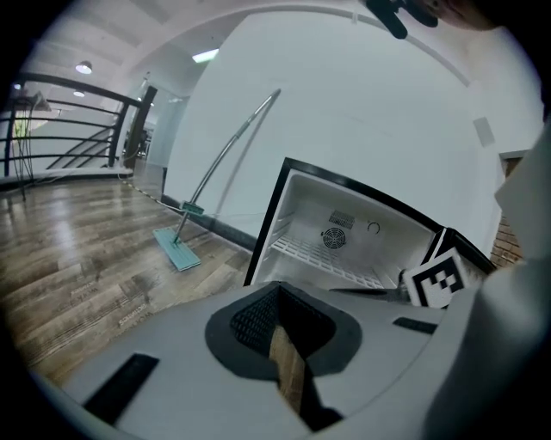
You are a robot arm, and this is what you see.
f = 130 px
[request] For the log: distance between the teal flat mop at 176,248 and the fridge at 344,232? Reply in plain English.
[reply] Just about 69.5 centimeters.
[request] Along the viewing direction, how far away is the teal flat mop at 176,248? Reply in plain English.
[reply] 49.7 centimeters.
[request] What's the depth of the spot at 210,174 in this frame? Reply in plain English.
[reply] Looks like 51.7 centimeters.
[request] Does the spot at 355,211 or the spot at 287,260 sit farther from the camera? Reply in plain English.
[reply] Looks like the spot at 287,260.
[request] The fridge at 344,232 or the spot at 361,143: which one is nearer the camera? Reply in plain English.
[reply] The fridge at 344,232 is nearer the lens.
[request] Using depth, how far is the spot at 362,145 from the spot at 355,211? Reply in plain English.
[reply] It comes to 38.7 centimeters.
[request] Where along the depth axis is the spot at 362,145, counting from the camera? Reply in plain English.
[reply] The camera is 51.6 centimeters from the spot at 362,145.
[request] More than 30 centimeters between the camera and the spot at 320,148? Reply YES or NO.
[reply] YES.
